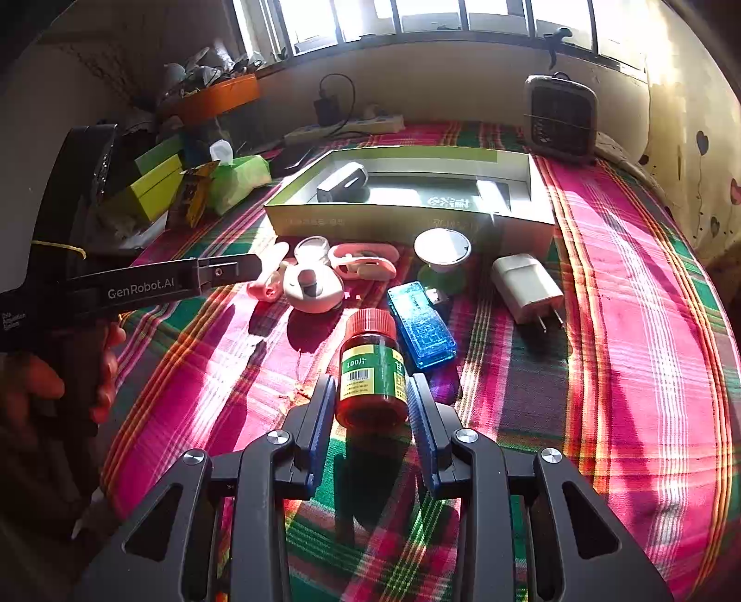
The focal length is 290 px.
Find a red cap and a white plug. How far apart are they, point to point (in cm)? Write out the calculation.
Red cap: pixel (366, 320), depth ≈ 13.8 cm
White plug: pixel (528, 291), depth ≈ 14.4 cm
Gap across the image ≈ 9.3 cm
Depth gap = 14.4 - 13.8 = 0.6 cm
Straight-line distance = √(gap across the image² + depth gap²) = √(9.3² + 0.6²) = 9.3 cm
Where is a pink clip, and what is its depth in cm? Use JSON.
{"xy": [353, 260], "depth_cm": 19.0}
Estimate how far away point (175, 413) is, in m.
0.149
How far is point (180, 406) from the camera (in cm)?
15.3
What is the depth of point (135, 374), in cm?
17.7
